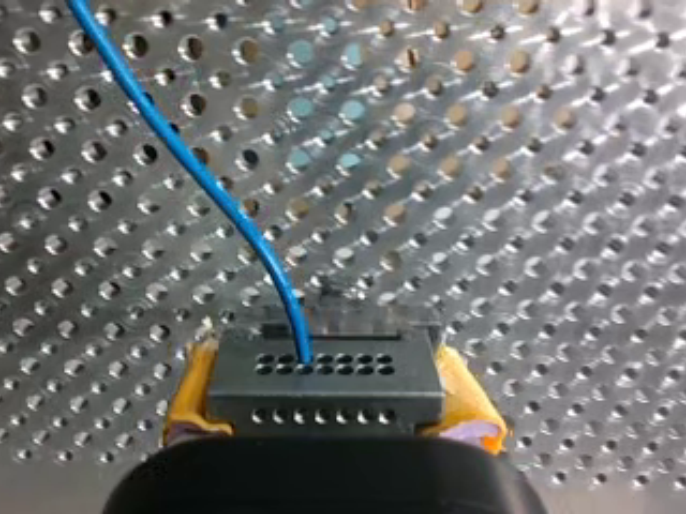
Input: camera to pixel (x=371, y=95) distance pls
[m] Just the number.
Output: 0.247
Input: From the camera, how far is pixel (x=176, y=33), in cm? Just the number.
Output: 23.7
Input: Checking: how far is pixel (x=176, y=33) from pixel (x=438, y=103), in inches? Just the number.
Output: 4.0
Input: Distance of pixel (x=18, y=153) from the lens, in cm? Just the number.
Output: 25.3
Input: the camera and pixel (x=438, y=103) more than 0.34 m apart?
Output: nope
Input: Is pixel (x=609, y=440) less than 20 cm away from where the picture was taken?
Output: nope
